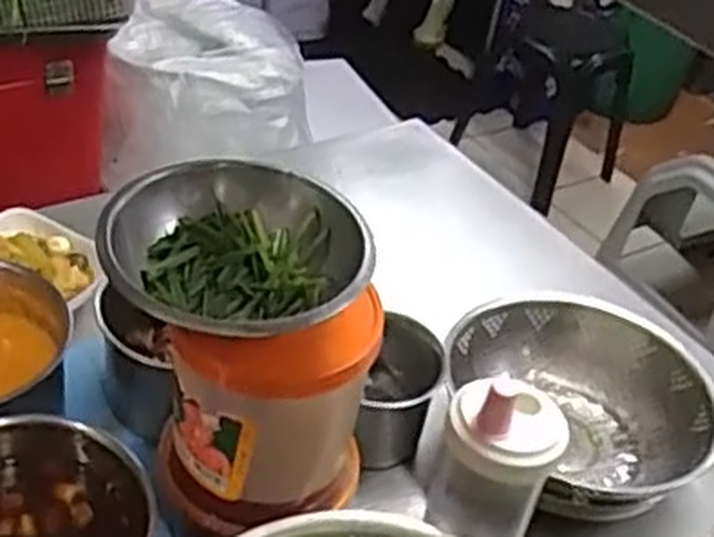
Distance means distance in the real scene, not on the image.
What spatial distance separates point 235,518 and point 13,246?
43.2cm

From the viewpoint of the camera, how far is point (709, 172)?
2.19m

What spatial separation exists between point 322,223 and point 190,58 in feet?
4.58

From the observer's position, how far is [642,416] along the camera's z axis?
37.36 inches

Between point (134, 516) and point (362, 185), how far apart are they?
672 millimetres

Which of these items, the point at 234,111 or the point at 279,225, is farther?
the point at 234,111

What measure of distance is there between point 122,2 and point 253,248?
109.0 centimetres

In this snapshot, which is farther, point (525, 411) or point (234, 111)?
point (234, 111)

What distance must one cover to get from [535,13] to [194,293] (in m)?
2.36

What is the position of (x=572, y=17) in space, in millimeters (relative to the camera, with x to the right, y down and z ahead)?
(567, -673, 2802)

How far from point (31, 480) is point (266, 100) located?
1.34 m

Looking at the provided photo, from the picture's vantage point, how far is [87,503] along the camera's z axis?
0.72 meters

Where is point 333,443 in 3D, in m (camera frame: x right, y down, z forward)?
(-0.018, 0.120, 0.709)

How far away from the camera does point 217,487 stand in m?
0.70

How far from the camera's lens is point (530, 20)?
2.87 metres

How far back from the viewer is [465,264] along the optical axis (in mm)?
1340

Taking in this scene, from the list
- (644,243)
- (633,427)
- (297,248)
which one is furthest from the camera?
(644,243)

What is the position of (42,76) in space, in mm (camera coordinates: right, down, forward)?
(-545, -332, 1714)

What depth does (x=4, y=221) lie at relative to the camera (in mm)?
1001

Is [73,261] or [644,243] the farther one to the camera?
[644,243]

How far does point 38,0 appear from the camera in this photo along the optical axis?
5.302 feet

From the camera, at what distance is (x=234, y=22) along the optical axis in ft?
6.86

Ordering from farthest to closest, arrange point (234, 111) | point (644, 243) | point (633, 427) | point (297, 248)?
point (644, 243) > point (234, 111) > point (633, 427) > point (297, 248)
